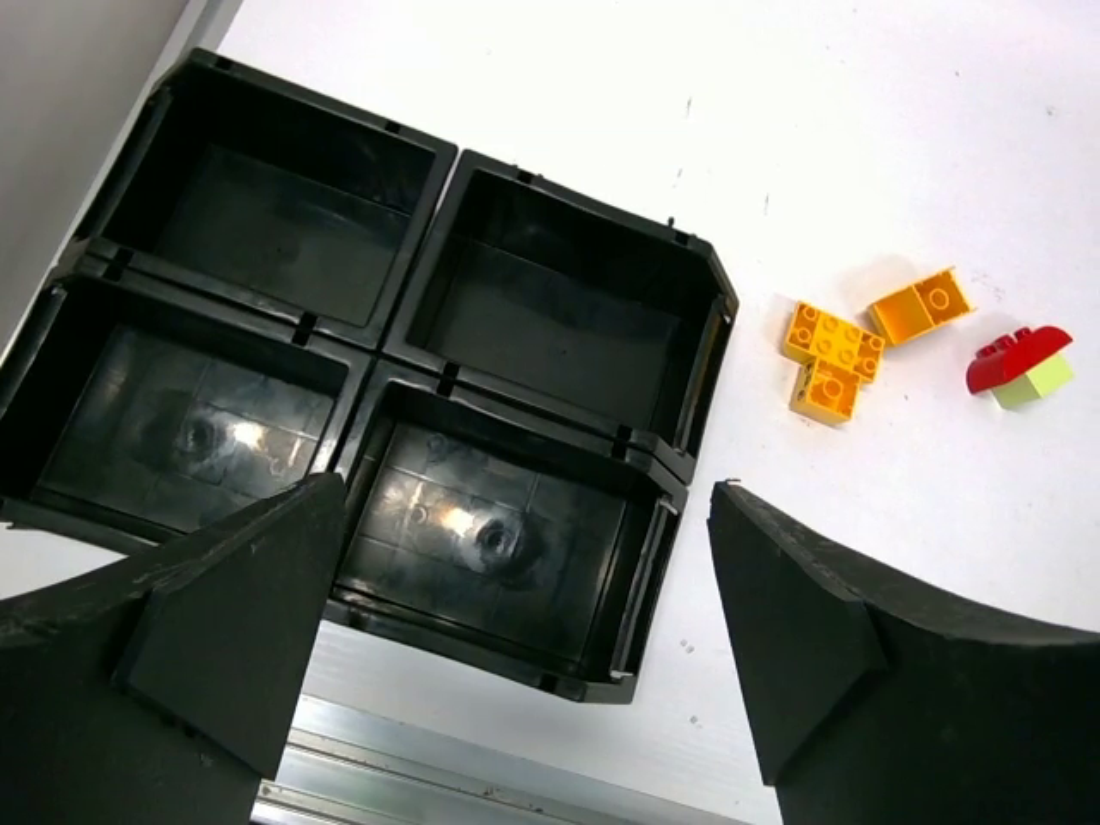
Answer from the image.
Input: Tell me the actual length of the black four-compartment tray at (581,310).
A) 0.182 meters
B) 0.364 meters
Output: A
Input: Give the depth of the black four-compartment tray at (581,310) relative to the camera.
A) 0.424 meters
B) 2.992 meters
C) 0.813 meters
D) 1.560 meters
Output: A
